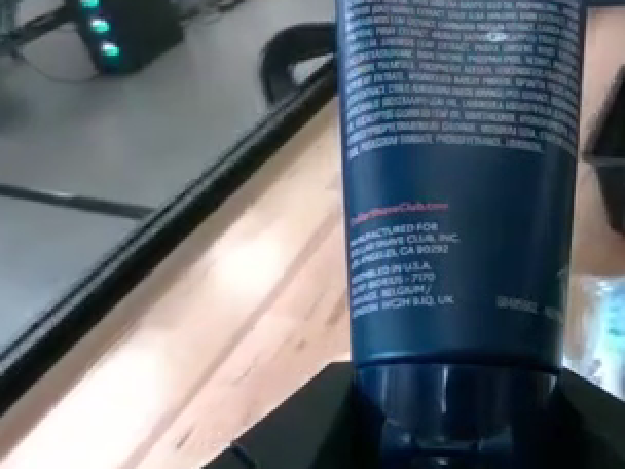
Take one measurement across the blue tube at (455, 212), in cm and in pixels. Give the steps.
True size ~ 3.1 cm
Endpoints: (346, 212), (570, 212)
Size in the image = 570 - 346 = 224 px
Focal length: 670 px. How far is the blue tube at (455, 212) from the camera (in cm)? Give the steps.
Depth = focal length * true size / size in the image = 670 * 3.1 / 224 = 9.3 cm
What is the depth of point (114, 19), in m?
3.142
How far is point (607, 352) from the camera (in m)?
0.257
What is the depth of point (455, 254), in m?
0.089
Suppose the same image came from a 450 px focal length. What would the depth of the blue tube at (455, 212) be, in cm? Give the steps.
Depth = focal length * true size / size in the image = 450 * 3.1 / 224 = 6.2 cm
